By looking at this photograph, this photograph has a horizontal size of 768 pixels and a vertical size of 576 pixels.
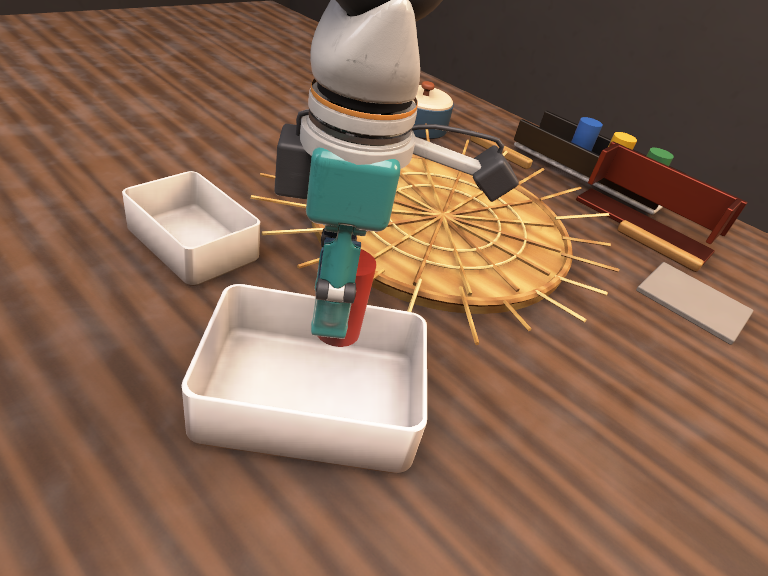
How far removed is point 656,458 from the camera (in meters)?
0.494

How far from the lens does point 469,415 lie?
49.6cm

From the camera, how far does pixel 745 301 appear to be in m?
0.718

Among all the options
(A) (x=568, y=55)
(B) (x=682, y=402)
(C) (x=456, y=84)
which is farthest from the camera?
(C) (x=456, y=84)

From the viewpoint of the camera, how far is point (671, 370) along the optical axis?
0.589m

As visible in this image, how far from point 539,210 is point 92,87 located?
71.7cm

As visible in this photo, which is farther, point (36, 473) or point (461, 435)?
point (461, 435)

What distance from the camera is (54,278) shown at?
0.539m

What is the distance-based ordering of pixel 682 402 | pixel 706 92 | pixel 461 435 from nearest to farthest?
1. pixel 461 435
2. pixel 682 402
3. pixel 706 92

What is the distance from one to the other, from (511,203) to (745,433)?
1.287 ft

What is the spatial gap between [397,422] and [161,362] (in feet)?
0.694

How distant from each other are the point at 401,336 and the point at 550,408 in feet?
0.509

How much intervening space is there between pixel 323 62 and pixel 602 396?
0.417m

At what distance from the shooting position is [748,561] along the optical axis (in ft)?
1.414

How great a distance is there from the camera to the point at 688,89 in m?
1.944

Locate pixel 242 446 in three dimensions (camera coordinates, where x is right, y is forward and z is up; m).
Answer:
(-0.108, 0.422, -0.121)

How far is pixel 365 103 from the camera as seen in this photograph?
0.978ft

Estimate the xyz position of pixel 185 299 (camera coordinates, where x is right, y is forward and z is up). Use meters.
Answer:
(-0.196, 0.548, -0.011)

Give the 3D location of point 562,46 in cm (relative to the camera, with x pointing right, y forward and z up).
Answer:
(70.2, 218.2, 95.0)

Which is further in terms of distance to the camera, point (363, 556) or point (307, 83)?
point (307, 83)

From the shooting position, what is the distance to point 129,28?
1.110 metres

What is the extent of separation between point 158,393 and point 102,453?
6.4cm

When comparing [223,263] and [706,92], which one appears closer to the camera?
[223,263]
